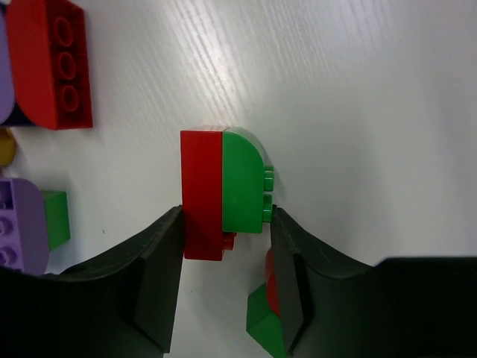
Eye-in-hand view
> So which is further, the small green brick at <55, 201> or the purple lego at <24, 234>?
It would be the small green brick.
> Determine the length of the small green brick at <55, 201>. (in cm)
Somewhere around 3.4 cm.
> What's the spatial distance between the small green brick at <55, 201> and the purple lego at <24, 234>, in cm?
It comes to 2.7 cm.
